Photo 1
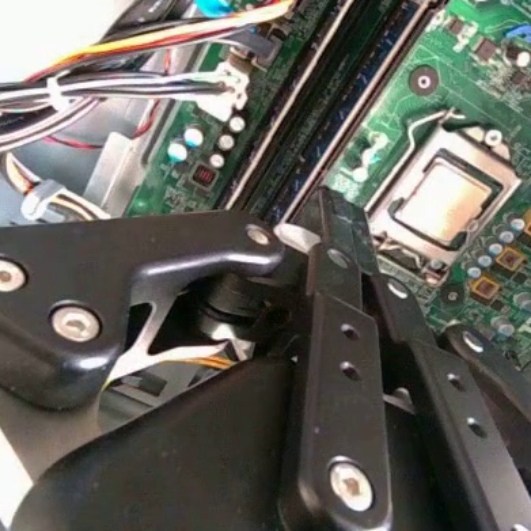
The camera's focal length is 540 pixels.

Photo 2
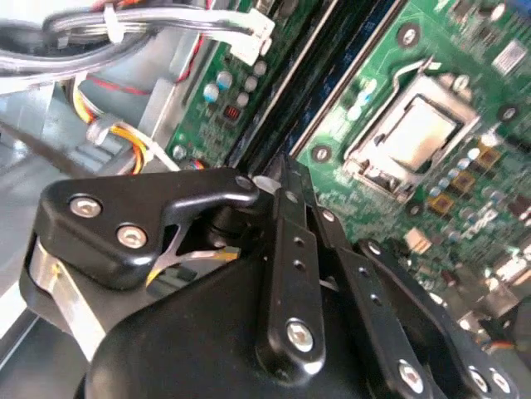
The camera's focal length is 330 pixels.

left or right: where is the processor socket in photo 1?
right
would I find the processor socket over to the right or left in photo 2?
right
